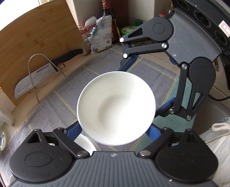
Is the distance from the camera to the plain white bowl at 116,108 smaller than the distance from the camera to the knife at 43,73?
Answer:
yes
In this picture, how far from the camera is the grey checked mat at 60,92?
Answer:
~32.5 centimeters
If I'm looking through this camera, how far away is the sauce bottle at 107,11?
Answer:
~34.6 centimeters
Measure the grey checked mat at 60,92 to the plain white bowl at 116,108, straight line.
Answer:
~23.9 centimeters
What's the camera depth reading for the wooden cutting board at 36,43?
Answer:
~24.1 centimeters
